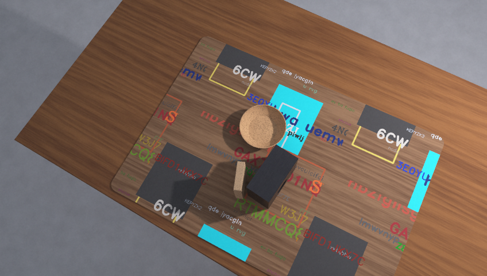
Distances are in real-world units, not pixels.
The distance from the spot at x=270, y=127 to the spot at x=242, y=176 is 6 inches.
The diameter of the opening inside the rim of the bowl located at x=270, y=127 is 4 inches.
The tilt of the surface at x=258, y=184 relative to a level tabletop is 0°.
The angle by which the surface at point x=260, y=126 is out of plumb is 90°.
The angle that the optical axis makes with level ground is 71°.
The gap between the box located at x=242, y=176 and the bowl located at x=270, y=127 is 2 inches.
